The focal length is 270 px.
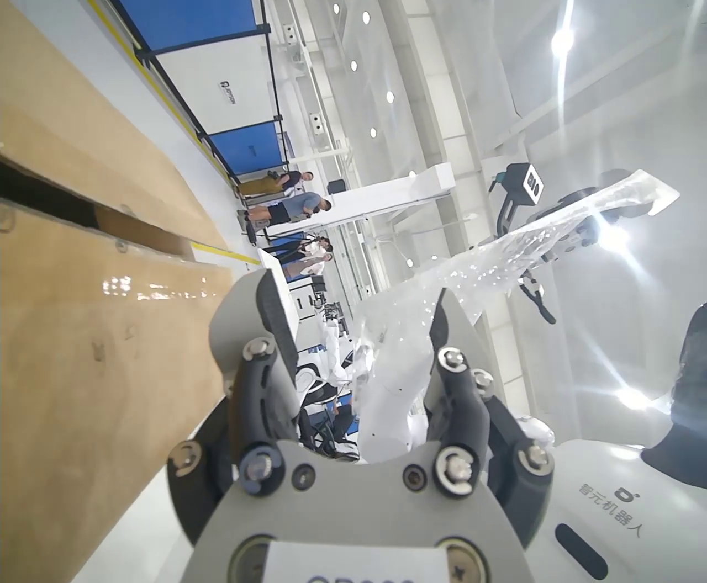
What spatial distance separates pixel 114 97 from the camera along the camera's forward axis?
1.561m

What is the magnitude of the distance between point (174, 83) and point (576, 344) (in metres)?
6.898

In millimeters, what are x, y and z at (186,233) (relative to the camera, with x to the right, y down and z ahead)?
(-121, -40, 180)

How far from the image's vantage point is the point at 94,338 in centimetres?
9.9

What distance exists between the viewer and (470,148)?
17.038ft

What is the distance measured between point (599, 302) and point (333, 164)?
583.4 cm

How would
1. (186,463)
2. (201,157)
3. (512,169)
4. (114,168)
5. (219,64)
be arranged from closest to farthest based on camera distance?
(186,463), (114,168), (512,169), (219,64), (201,157)

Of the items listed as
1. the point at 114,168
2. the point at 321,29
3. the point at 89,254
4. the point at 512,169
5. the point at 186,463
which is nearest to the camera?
the point at 186,463

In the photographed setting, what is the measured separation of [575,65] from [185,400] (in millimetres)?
6038

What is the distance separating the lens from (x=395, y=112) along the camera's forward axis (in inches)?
211.91

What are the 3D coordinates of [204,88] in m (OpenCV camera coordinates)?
(-1.644, -2.131, 2.622)

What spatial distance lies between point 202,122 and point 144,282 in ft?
13.259

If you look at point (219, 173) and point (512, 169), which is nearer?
point (512, 169)

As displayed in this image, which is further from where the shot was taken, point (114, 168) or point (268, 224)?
point (268, 224)

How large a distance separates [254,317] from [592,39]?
5.967 m

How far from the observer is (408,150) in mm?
5601

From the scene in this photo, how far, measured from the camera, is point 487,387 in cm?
8.2

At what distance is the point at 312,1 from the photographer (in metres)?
4.878

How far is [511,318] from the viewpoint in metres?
5.506

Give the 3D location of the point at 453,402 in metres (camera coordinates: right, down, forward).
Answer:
(0.026, 0.031, 0.074)

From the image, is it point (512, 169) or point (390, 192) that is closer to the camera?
point (512, 169)

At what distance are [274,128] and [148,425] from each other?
14.294 feet

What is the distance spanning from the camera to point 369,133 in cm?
603.9
